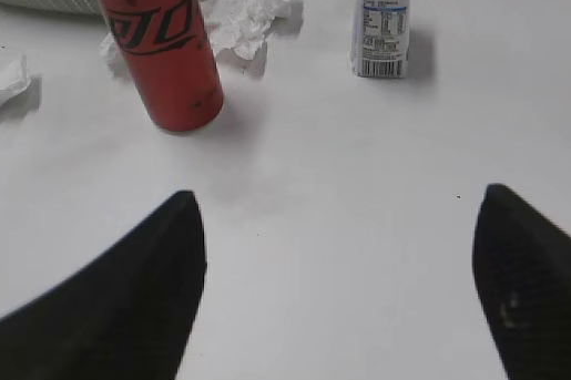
Operator: quick check: the tissue located at <9, 81> left or right of the tool tip
Options: right | left
Robot: left
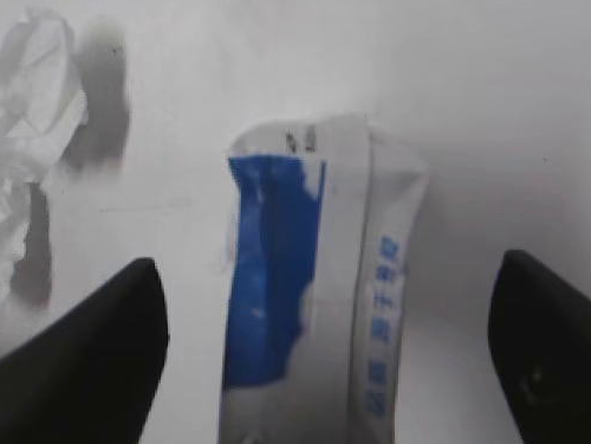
Operator: quick check: the tissue located at <18, 120> left or right of the tool tip
Options: right | left
Robot: left
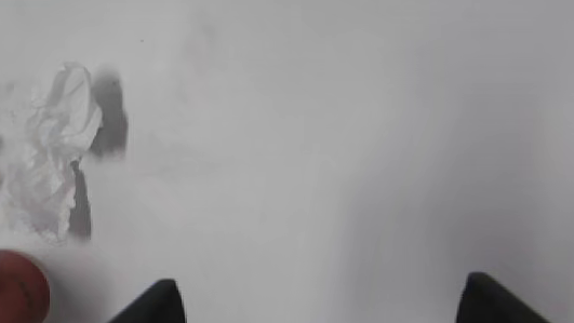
Operator: quick check: the tissue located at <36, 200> left or right of the tool tip
Options: right | left
Robot: left
